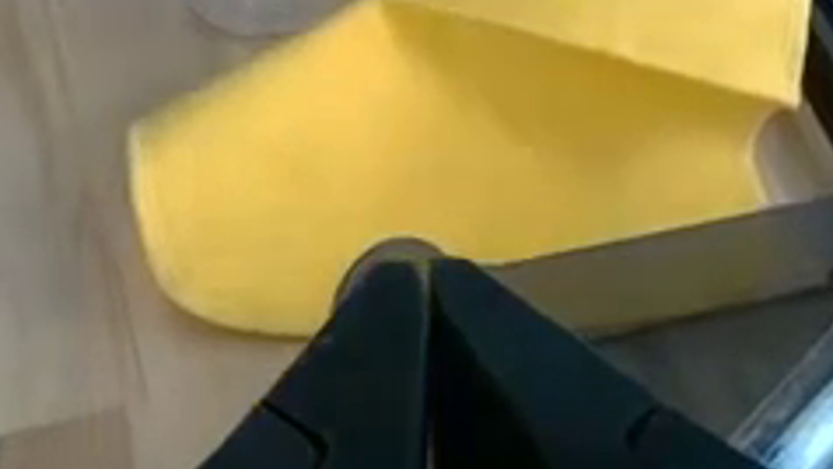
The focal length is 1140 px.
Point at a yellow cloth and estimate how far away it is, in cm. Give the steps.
Pixel: (484, 141)
Edges: (138, 220), (805, 35)
Size in the image = sqrt((805 - 138)^2 + (220 - 35)^2) = 692 px
Real size ≈ 20.4 cm
Depth = focal length * real size / size in the image = 1140 * 20.4 / 692 = 33.6 cm
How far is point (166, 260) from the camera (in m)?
0.296
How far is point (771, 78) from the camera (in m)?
0.330
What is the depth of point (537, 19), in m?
0.335
